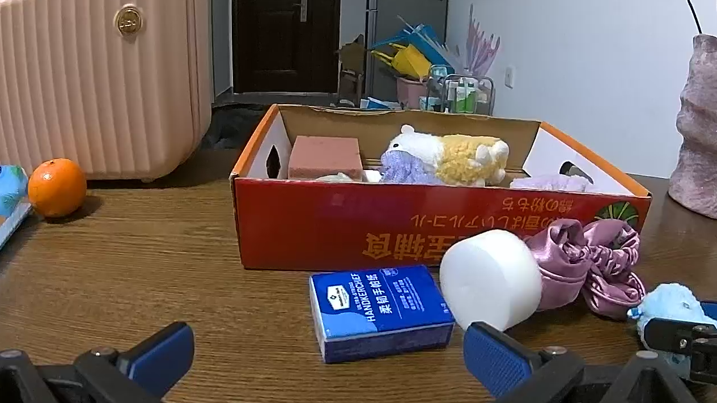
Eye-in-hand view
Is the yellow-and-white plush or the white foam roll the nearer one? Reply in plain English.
In this photo, of the yellow-and-white plush and the white foam roll, the one closer to the camera is the white foam roll.

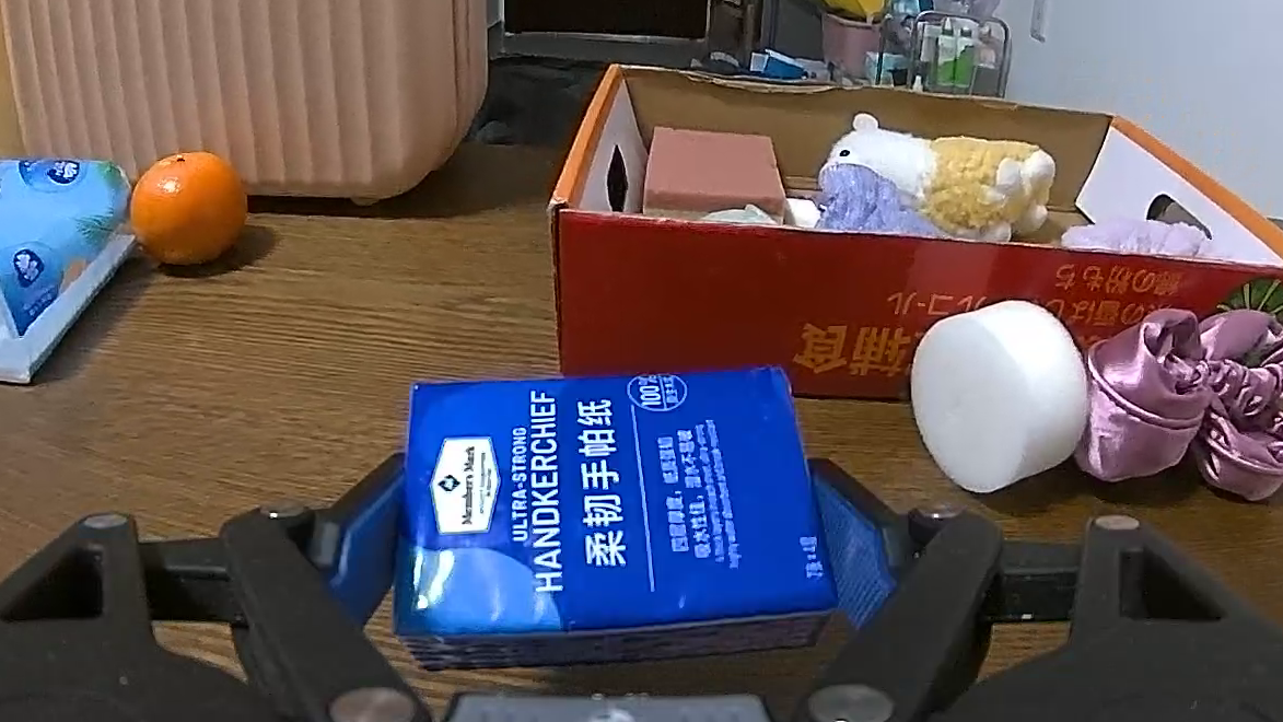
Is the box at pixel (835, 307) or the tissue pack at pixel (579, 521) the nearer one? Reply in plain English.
In this photo, of the box at pixel (835, 307) and the tissue pack at pixel (579, 521), the one closer to the camera is the tissue pack.

